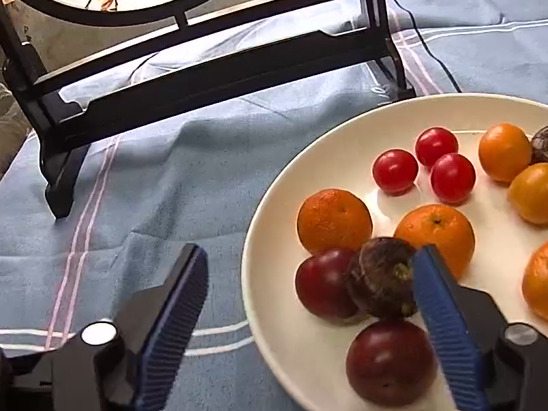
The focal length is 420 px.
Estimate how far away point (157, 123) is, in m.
0.425
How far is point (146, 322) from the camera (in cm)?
8.2
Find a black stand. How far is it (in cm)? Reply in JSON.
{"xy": [63, 126], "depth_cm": 38.0}
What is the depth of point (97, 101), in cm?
37.6
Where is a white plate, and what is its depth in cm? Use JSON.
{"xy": [302, 347], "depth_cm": 19.0}
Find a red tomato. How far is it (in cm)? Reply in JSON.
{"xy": [392, 169], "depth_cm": 27.0}
